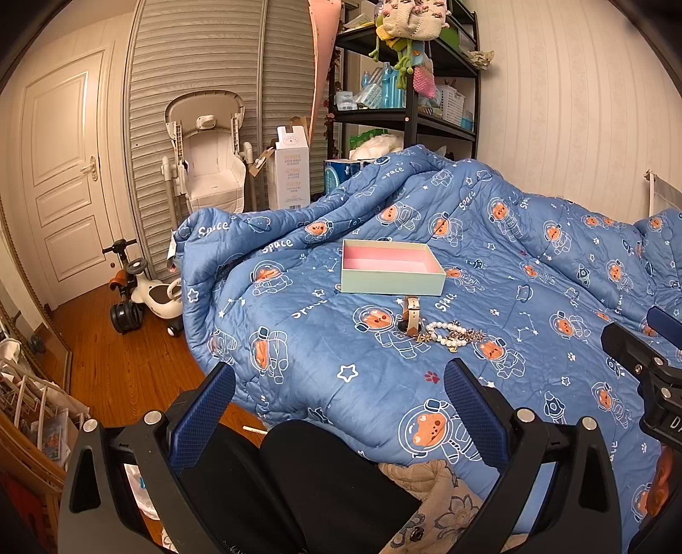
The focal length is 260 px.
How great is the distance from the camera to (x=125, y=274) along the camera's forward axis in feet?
3.925

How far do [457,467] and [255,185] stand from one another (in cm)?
166.3

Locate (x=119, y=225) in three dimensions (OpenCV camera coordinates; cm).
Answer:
(-172.3, -48.4, 145.9)

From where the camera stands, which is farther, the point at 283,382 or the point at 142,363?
the point at 142,363

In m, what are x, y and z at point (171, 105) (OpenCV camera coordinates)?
(-0.921, -0.987, 0.937)

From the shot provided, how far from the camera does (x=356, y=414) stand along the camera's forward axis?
285 mm

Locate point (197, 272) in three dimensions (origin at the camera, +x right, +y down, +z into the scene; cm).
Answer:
(-28.4, -2.8, 46.5)

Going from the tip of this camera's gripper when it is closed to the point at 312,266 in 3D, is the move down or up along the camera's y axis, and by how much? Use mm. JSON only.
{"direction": "up", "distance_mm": 80}

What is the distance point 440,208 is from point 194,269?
616 mm

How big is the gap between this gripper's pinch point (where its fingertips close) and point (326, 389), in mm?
207

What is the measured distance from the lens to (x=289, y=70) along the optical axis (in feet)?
4.480

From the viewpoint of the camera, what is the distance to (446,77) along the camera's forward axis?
1.174m

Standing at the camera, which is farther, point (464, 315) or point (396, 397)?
point (464, 315)

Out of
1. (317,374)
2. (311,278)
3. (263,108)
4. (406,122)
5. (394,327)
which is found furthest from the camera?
(263,108)

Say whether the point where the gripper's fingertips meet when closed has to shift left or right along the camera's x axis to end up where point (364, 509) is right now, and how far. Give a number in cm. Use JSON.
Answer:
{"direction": "right", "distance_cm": 2.5}

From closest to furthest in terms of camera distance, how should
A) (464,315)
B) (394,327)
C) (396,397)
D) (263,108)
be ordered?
(396,397), (394,327), (464,315), (263,108)

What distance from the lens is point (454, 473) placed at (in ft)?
0.620

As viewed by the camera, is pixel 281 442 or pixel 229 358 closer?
pixel 281 442

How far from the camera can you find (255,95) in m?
1.309

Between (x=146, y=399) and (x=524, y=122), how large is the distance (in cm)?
237.7

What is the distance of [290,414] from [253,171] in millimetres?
800

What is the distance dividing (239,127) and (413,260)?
1329 mm

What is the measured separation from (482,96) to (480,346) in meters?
1.624

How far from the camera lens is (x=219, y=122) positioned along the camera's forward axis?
1164 millimetres

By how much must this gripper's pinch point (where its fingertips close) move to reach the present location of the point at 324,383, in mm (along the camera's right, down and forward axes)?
(-20, 89, 187)

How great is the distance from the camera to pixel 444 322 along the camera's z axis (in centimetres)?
41.1

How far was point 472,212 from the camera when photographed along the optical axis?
0.650 meters
